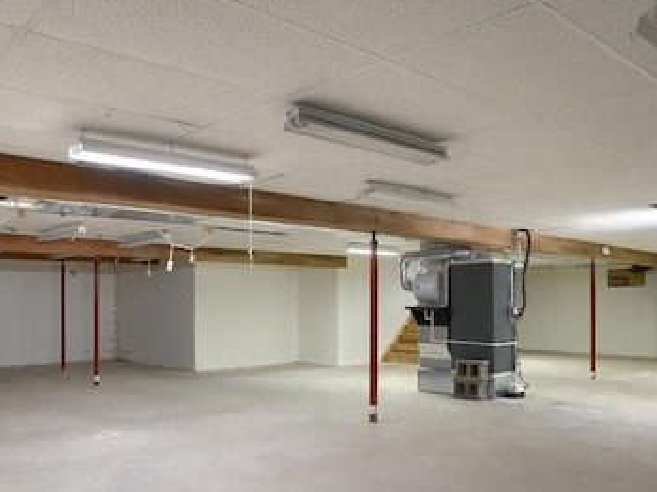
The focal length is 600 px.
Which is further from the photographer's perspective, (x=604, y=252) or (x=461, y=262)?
(x=604, y=252)

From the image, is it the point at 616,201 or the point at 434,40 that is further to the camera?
the point at 616,201

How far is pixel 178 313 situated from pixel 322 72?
894 centimetres

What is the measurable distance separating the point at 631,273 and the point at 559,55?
1268 cm

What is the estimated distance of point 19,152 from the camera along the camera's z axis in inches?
133

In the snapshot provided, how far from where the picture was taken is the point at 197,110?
9.30 ft

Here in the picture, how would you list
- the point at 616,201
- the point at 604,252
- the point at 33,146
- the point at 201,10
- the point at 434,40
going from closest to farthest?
the point at 201,10
the point at 434,40
the point at 33,146
the point at 616,201
the point at 604,252

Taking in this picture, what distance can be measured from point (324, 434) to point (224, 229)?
9.97 feet

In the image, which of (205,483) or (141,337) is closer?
(205,483)

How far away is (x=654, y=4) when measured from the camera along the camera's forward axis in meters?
2.02

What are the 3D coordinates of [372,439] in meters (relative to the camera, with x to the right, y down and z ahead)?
(0.35, 1.66, 5.16)

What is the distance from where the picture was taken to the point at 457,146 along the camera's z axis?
12.1ft

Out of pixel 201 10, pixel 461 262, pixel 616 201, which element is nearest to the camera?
pixel 201 10

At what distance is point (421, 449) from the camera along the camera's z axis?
16.1 ft

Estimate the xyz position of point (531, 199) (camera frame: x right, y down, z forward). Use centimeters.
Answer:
(169, -38, 565)

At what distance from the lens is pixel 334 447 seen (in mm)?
4841

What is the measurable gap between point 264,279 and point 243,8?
394 inches

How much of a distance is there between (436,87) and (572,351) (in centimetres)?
1314

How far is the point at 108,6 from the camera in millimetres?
1815

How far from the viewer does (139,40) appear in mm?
2060

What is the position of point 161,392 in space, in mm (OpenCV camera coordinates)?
(-2211, 1945, 7643)

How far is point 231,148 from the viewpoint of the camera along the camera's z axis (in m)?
3.54

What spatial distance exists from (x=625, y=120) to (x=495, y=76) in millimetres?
1046
